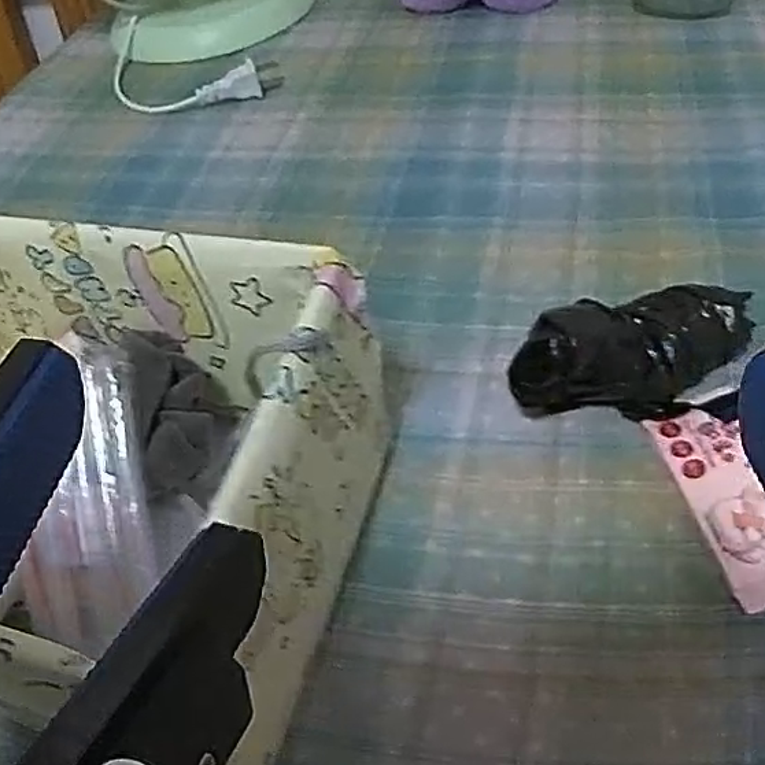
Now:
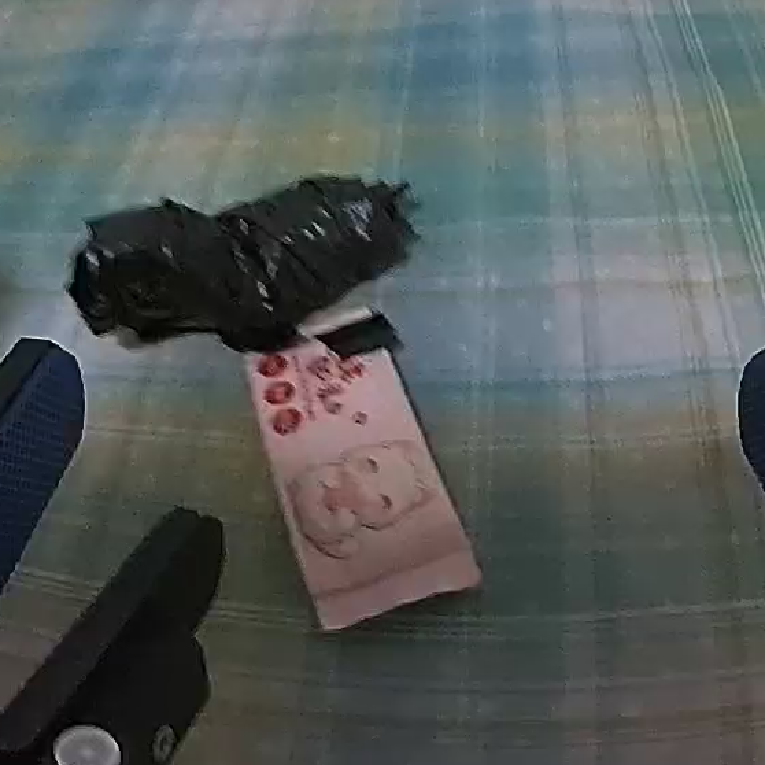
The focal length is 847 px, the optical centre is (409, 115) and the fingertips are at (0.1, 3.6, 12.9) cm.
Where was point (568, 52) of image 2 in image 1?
out of view
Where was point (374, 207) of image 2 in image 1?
[734, 310]
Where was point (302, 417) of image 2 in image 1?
[705, 465]
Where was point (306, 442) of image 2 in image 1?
[711, 483]
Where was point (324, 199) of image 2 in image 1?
[701, 302]
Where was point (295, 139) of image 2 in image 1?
[632, 253]
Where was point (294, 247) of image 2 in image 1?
[682, 339]
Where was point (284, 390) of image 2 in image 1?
[685, 446]
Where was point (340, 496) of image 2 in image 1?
[746, 519]
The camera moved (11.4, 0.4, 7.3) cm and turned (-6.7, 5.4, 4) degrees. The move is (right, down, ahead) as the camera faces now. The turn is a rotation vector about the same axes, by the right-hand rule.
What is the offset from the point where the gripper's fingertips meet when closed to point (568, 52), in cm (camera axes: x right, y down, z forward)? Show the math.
In image 1: out of view, so can't triangulate
Depth: about 34.3 cm
Right of the camera = (x - centre x) * depth / focal length = (568 - 409) * 34.3 / 847 = 6.4 cm
Down from the camera = (y - centre y) * depth / focal length = (52 - 115) * 34.3 / 847 = -2.6 cm
From the fingertips = (right, down, depth) - fingertips = (6.4, -2.6, 34.3) - (0.1, 3.6, 12.9) = (6.3, -6.2, 21.4) cm
If I closed now, would that point be between the fingertips? no
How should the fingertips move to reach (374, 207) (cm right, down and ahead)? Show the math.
In image 1: (734, 310)
Lens distortion: too large to triangulate
Depth: about 25.7 cm
Right of the camera = (x - centre x) * depth / focal length = (374 - 409) * 25.7 / 847 = -1.1 cm
Down from the camera = (y - centre y) * depth / focal length = (207 - 115) * 25.7 / 847 = 2.8 cm
From the fingertips = (right, down, depth) - fingertips = (-1.1, 2.8, 25.7) - (0.1, 3.6, 12.9) = (-1.2, -0.8, 12.8) cm
If I closed now, would that point be between the fingertips? no
